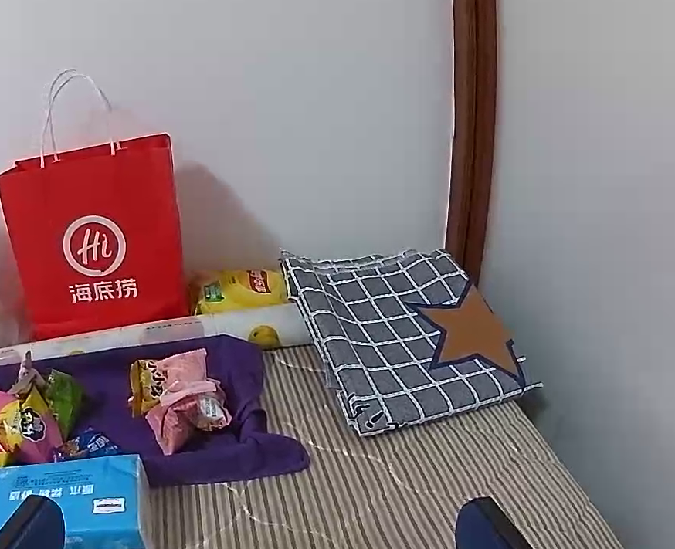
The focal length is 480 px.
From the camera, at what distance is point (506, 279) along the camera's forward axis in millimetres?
752

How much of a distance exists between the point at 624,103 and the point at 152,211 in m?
0.583

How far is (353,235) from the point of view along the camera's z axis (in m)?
0.797

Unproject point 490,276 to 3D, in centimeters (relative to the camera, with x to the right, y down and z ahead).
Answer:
(26.5, -0.5, 79.6)

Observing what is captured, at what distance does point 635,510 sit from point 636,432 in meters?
0.097

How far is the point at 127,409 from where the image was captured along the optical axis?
1.586ft

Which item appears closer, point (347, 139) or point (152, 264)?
point (152, 264)

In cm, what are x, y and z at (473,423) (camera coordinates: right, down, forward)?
(16.1, 16.4, 51.5)

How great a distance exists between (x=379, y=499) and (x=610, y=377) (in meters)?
0.343

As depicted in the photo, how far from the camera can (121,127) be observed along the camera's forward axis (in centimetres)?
61.5

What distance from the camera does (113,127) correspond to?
0.611 m

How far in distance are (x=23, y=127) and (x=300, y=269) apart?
457mm

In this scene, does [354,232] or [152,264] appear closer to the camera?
[152,264]

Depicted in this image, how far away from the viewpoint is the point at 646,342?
1.521ft

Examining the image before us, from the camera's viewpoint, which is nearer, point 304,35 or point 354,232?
point 304,35

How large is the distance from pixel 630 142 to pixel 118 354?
671mm

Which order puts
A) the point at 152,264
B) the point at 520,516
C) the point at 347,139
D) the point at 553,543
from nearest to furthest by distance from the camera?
the point at 553,543 < the point at 520,516 < the point at 152,264 < the point at 347,139

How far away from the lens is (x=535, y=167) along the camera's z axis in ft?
2.120

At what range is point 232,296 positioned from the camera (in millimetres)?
664

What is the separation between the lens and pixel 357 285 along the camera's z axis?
67.8 cm

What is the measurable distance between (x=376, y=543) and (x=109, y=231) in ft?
1.542

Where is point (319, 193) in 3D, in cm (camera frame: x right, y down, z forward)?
(-2.6, -12.9, 75.1)

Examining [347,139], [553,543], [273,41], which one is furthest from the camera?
[347,139]
